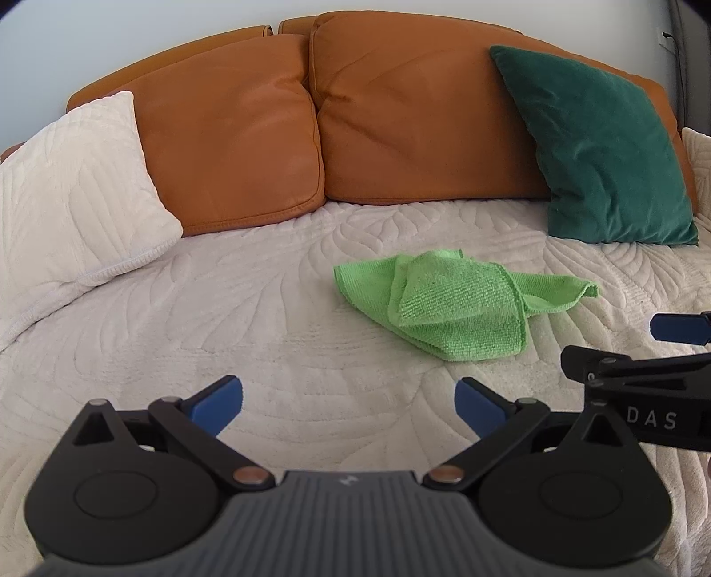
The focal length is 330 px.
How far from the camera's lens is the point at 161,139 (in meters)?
0.44

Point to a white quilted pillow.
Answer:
[67, 195]

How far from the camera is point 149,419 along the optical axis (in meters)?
0.08

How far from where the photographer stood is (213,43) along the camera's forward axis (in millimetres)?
526

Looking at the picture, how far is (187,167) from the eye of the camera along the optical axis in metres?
0.43

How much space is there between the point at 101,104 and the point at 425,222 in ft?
1.86

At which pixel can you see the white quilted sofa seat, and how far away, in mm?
(266,327), 268 mm

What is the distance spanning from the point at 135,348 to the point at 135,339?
1.4cm

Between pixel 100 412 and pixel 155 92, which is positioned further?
pixel 155 92

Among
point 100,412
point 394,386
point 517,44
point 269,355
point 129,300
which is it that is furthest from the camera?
point 517,44

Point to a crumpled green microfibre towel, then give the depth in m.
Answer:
(448, 306), 0.200 m

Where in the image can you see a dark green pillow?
[605, 150]

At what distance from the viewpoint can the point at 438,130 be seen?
1.513ft

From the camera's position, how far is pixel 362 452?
6.87 inches

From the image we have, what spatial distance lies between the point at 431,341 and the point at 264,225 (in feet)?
1.04

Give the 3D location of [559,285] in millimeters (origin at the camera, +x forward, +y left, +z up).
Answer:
(251, -185, 12)

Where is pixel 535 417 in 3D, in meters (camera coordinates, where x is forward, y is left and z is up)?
(0.079, -0.052, -0.034)

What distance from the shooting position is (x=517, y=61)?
15.36 inches

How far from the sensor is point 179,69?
1.536 feet

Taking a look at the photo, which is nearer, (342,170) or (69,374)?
(69,374)

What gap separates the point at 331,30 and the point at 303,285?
0.49 m
